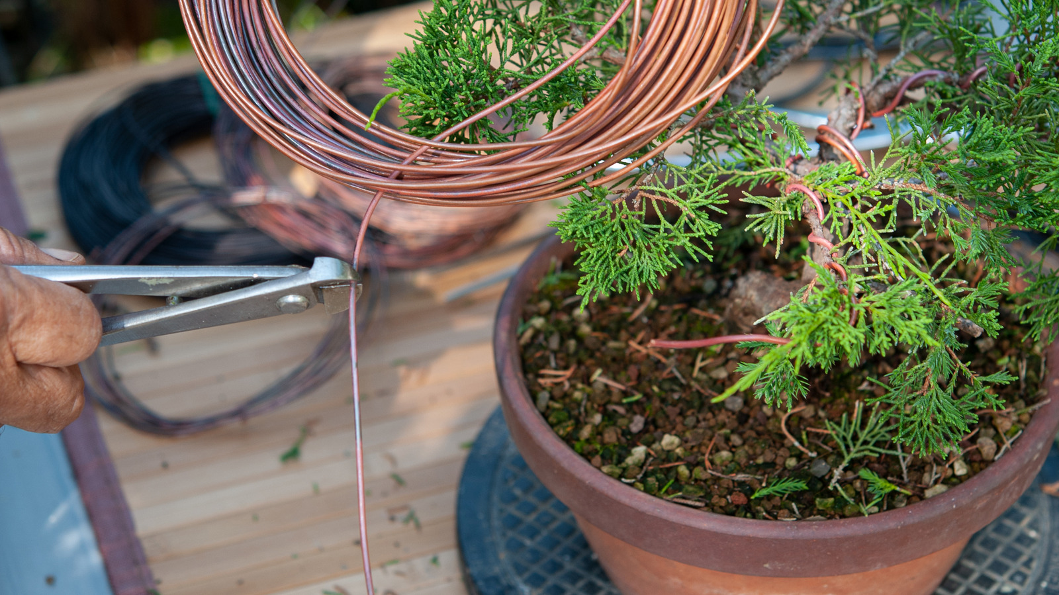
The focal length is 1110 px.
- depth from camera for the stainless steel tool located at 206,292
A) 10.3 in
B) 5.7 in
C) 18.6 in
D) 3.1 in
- C
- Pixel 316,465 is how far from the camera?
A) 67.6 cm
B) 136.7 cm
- A
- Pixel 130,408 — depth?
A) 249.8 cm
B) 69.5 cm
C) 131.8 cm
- B
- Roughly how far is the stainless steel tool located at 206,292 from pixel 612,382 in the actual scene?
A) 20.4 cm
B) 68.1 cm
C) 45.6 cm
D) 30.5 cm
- A
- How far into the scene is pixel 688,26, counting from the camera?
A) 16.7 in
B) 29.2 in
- A
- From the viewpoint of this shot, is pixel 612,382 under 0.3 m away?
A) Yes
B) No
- B
